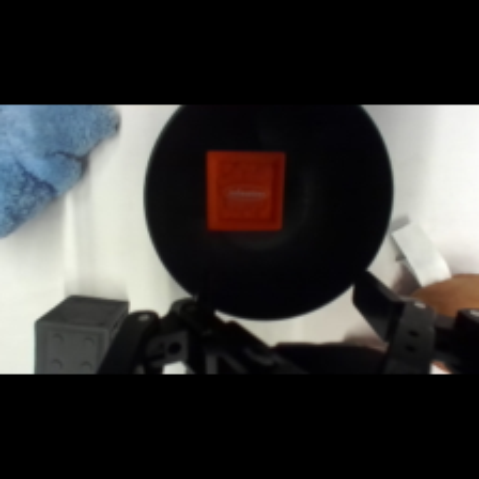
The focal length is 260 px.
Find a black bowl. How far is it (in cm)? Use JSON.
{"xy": [338, 199], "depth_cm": 23.0}
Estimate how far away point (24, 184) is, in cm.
18.3
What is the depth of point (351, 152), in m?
0.207
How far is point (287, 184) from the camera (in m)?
0.242
